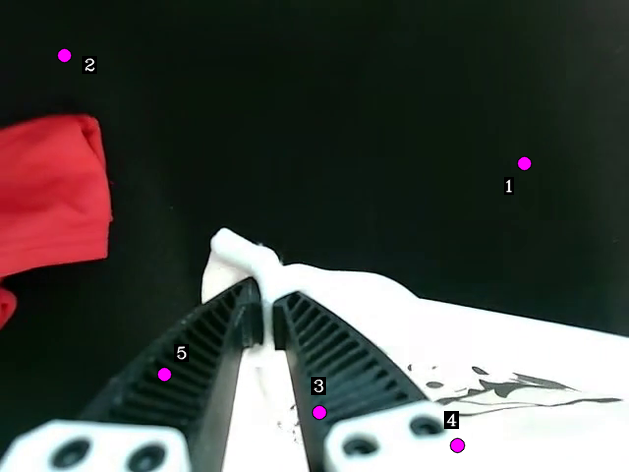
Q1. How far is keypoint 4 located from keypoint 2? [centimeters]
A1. 25.1 centimetres

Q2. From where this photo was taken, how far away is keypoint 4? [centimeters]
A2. 7.3 centimetres

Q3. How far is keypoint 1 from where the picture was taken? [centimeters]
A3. 27.5 centimetres

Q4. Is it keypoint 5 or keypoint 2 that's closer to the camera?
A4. keypoint 5

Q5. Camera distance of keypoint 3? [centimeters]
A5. 8.3 centimetres

